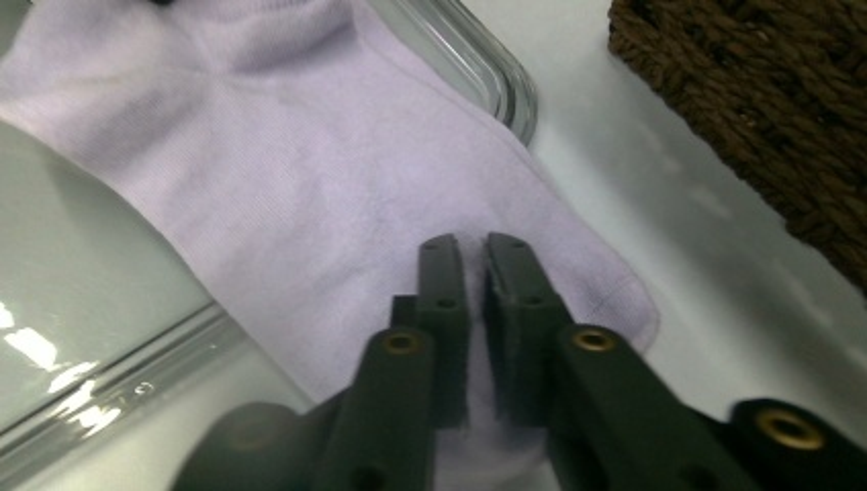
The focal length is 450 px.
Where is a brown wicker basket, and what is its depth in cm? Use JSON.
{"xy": [755, 101], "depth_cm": 11.1}
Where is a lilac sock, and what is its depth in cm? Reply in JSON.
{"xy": [307, 185], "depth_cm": 10.5}
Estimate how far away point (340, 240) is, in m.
0.10
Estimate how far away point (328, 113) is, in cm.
11.6
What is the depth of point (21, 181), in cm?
13.1
